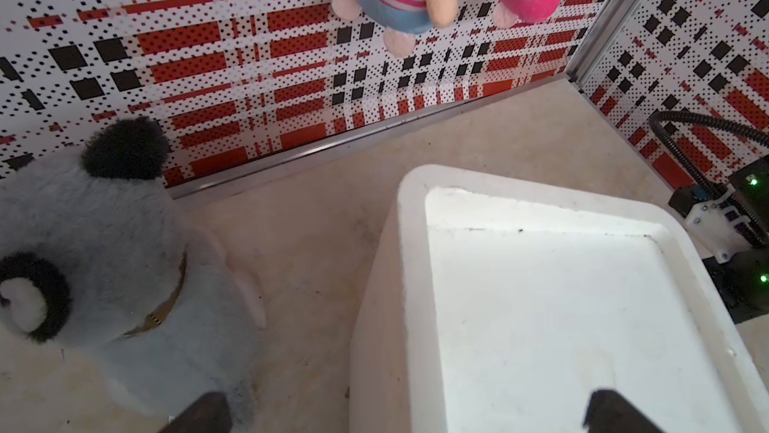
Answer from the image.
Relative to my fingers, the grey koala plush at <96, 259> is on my left.
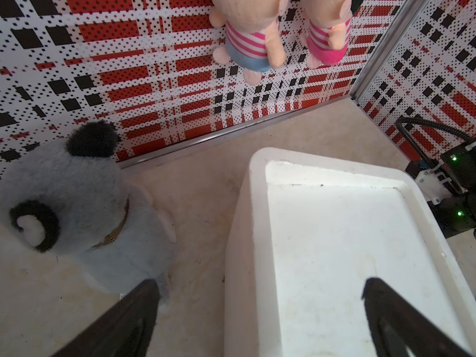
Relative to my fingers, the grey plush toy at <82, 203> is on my left.
